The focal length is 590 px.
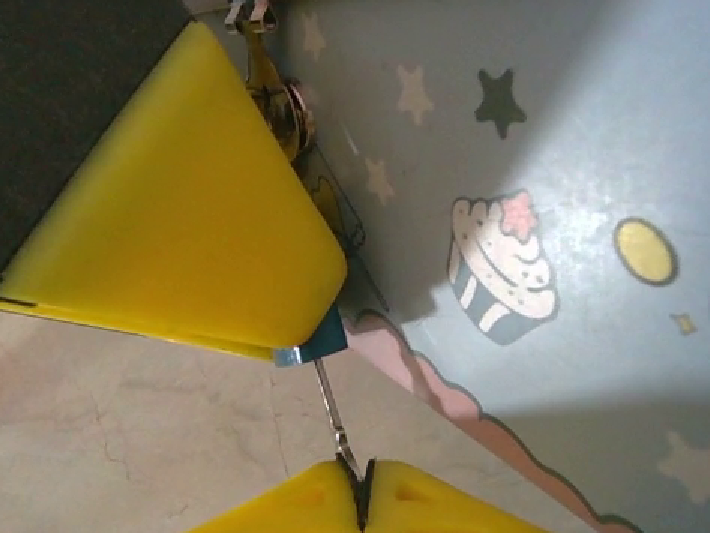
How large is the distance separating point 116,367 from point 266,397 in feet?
0.381

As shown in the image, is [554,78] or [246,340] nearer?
[554,78]

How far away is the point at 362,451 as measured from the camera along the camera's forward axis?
18.6 centimetres

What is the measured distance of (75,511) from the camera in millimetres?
247

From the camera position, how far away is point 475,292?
7.2cm

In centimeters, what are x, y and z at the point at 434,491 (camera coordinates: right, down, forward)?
(1.1, 3.0, 7.9)

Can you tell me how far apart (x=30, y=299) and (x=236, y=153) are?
0.090 feet

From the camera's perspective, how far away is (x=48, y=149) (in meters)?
0.062

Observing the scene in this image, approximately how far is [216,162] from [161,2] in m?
0.019

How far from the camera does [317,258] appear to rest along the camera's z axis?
81 mm

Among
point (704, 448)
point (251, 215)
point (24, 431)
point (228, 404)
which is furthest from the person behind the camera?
point (24, 431)

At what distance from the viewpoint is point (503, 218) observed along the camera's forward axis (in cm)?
6.3

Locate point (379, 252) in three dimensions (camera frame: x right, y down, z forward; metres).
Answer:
(0.004, -0.002, 0.089)

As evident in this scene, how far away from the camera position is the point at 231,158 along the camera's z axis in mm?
70

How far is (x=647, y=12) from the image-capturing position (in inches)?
1.72

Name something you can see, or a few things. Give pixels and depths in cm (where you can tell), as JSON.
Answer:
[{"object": "thin silvery rod", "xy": [335, 422]}, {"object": "tin", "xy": [601, 213], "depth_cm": 5.3}, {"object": "padlock", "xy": [317, 346], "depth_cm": 8.7}]

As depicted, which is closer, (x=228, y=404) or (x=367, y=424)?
(x=367, y=424)

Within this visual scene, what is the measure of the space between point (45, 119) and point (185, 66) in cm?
1.6
